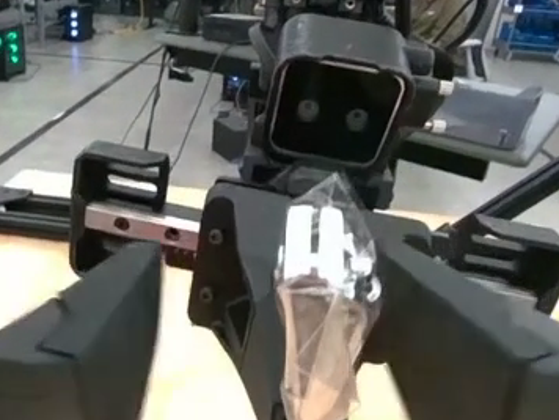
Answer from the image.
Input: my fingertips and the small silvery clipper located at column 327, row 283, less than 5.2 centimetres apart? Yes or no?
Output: Yes
